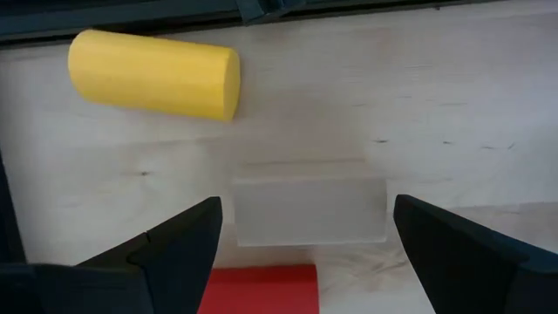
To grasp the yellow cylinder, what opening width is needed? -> 2.9 cm
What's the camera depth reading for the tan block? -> 12.0 cm
